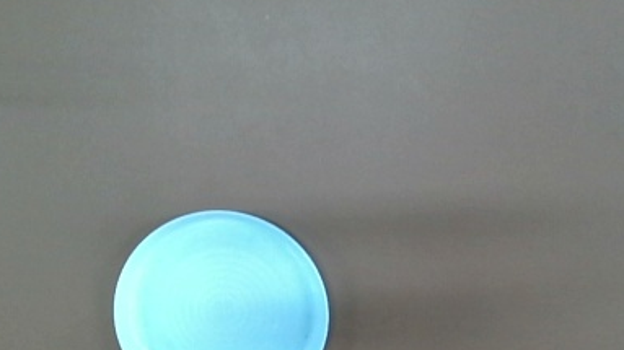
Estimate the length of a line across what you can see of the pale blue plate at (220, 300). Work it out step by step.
Physical span: about 18.6 cm
Opposite edges: (114, 313), (328, 313)
Apparent span = 328 - 114 = 214 px
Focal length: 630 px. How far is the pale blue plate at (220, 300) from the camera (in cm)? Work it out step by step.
Distance = focal length * physical span / apparent span = 630 * 18.6 / 214 = 54.8 cm
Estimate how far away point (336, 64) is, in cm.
52.2
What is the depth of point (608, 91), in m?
0.53
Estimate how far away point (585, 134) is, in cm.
53.4
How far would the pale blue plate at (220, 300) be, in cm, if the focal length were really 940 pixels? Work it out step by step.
Distance = focal length * physical span / apparent span = 940 * 18.6 / 214 = 81.7 cm
